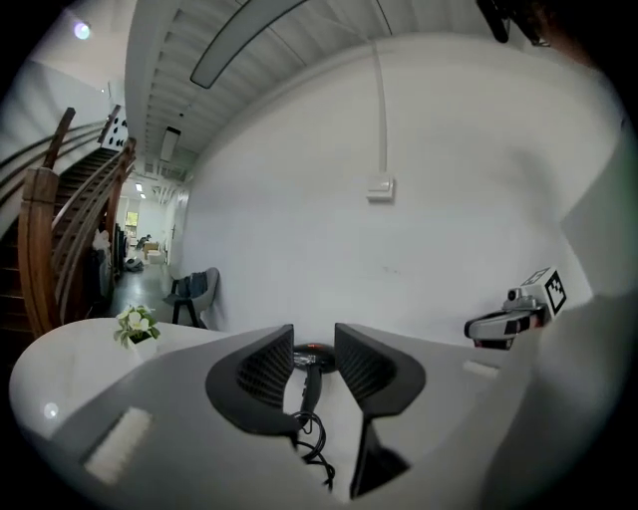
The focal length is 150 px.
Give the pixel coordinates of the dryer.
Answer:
(311, 357)

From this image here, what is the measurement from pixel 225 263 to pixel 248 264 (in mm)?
328

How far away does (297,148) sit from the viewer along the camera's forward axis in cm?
70.4

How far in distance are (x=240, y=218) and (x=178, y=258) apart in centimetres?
235.6

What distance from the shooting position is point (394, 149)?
45.0cm

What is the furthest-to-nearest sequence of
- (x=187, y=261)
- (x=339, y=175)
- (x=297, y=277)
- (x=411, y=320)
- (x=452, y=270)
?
(x=187, y=261) > (x=297, y=277) > (x=339, y=175) > (x=411, y=320) > (x=452, y=270)

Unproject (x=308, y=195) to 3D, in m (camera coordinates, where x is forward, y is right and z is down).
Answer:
(0.646, -0.038, -0.255)

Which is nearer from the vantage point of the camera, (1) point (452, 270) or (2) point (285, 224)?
(1) point (452, 270)

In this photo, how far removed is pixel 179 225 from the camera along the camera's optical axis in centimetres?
223.9

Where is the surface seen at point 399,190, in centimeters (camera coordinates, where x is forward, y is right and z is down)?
(44.5, 27.4, -20.7)

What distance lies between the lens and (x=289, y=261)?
2.253 feet

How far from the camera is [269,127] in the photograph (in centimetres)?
87.7

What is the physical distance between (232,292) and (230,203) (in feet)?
2.23

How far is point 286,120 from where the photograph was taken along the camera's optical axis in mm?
781

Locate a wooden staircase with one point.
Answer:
[60, 239]

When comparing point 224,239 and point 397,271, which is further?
point 224,239

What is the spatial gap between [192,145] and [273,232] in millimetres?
2843

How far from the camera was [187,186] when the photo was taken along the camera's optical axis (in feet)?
7.26

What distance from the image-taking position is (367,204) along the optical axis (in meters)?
0.51
